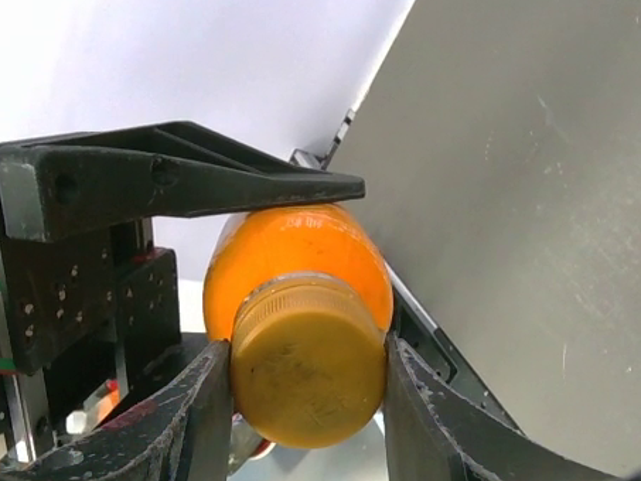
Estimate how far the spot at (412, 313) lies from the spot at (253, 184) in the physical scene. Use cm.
41.1 cm
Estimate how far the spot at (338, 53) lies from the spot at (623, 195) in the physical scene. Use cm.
42.8 cm
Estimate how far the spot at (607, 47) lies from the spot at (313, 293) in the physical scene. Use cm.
42.4 cm
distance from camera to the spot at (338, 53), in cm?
73.0 cm
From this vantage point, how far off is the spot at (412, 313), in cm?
56.4 cm
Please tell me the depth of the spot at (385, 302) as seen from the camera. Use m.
0.173 m
